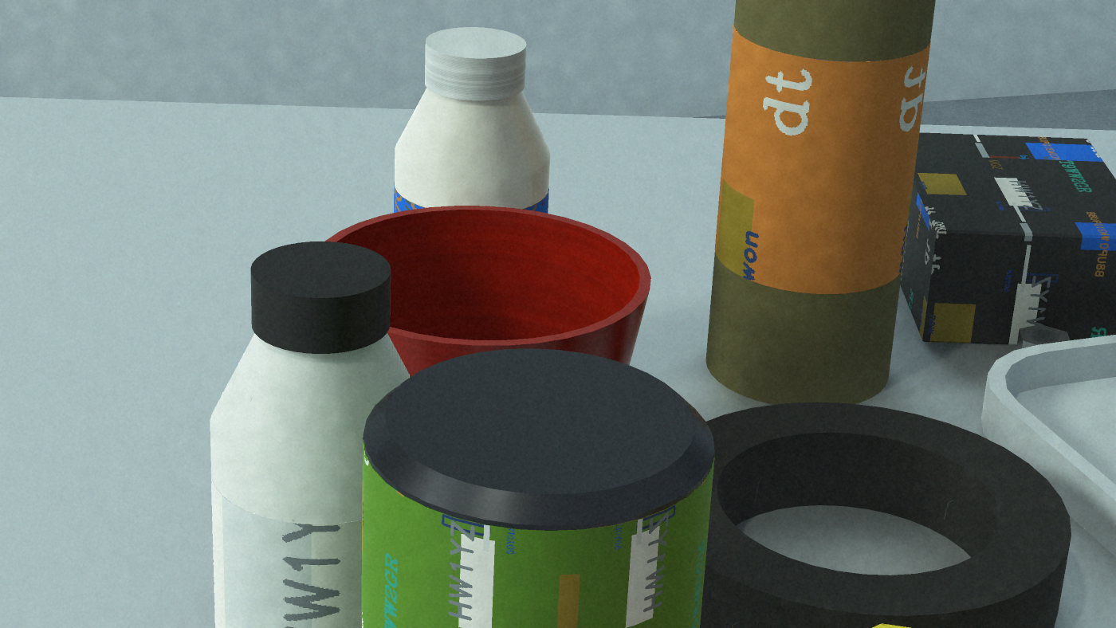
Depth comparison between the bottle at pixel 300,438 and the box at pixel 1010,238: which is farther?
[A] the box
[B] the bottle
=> [A]
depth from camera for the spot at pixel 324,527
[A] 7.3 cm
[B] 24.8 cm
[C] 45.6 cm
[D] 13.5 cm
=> [C]
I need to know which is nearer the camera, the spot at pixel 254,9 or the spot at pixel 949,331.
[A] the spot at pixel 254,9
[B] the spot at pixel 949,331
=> [B]
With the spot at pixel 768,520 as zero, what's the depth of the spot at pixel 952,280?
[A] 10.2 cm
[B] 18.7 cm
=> [A]
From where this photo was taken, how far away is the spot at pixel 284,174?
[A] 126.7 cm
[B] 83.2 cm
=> [B]
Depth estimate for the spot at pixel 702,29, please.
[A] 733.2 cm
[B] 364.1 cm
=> [B]
